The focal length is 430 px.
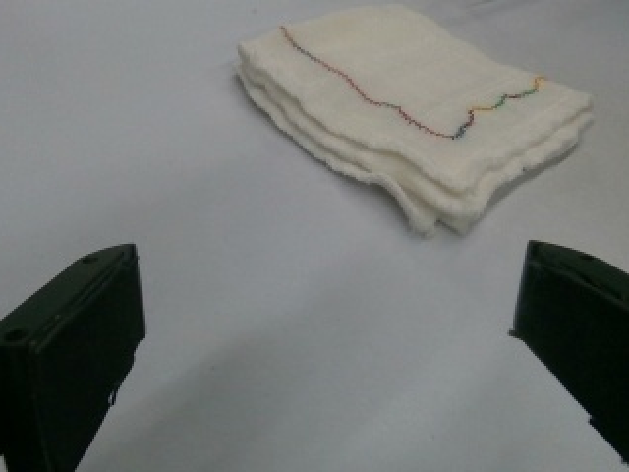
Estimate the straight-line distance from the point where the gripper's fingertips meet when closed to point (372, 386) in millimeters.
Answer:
54

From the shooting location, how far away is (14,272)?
14.2 cm

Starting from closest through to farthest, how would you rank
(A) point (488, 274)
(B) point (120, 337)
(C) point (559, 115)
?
(B) point (120, 337) → (A) point (488, 274) → (C) point (559, 115)

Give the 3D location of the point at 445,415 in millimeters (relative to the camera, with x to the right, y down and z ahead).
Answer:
(42, 59, 142)

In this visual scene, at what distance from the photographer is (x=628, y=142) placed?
0.859 feet

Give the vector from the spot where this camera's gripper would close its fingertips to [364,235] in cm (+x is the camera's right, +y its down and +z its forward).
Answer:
(1.9, -0.8, 6.8)

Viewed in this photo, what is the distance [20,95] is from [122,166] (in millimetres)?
71

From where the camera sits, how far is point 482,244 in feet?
0.63

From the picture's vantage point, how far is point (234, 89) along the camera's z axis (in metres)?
0.23

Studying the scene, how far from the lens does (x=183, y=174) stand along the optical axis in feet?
0.60

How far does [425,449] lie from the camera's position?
0.13 metres

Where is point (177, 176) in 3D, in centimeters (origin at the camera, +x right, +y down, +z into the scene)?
(-6.0, -2.6, 18.2)

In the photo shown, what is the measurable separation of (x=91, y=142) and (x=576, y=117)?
0.25 m

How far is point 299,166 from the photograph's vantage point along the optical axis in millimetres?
199

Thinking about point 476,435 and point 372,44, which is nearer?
point 476,435

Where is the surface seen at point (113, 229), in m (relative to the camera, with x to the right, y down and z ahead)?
(-0.078, -0.003, 0.160)

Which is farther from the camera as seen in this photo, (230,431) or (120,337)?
(230,431)

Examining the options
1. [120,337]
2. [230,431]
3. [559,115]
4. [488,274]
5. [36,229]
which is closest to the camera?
[120,337]

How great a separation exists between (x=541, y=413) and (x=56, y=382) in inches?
5.91

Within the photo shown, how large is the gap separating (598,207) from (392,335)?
0.14m

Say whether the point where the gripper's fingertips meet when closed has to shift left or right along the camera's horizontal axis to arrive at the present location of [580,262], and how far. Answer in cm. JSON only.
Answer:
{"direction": "right", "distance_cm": 4.9}

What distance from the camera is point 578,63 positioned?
0.31 metres

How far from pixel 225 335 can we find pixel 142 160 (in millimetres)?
91

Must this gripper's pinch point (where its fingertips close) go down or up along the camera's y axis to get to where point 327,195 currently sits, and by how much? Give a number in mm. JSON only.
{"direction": "up", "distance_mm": 26}

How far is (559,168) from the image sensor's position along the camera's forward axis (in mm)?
234

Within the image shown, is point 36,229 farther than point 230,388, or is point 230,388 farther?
point 36,229

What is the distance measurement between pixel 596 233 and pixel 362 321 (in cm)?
13.0
